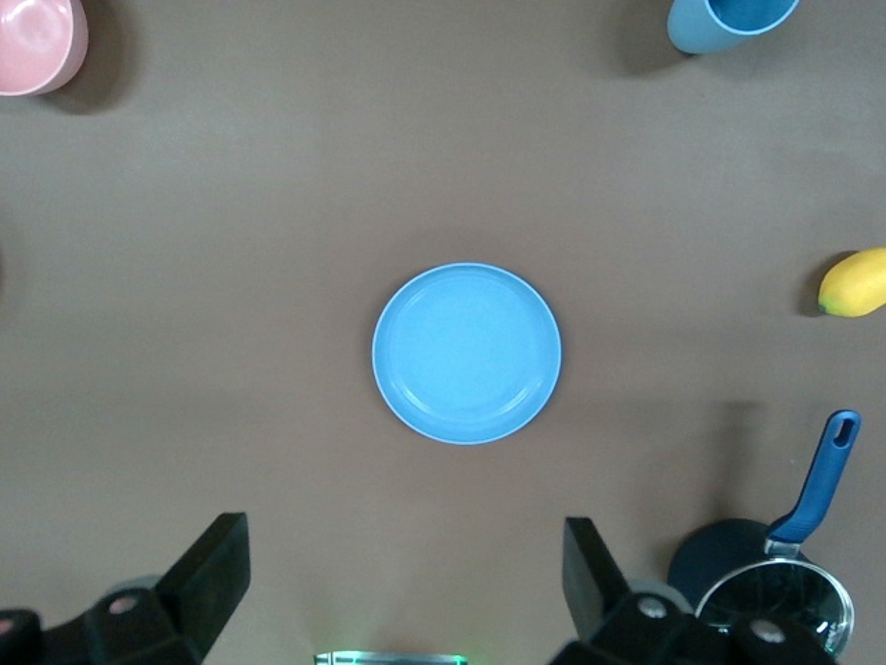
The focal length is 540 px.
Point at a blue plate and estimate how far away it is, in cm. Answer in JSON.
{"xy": [465, 342], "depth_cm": 57.8}
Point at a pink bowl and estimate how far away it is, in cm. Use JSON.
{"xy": [44, 35], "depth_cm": 51.4}
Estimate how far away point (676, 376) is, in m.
0.595
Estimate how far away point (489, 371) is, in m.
0.585
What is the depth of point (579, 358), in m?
0.591
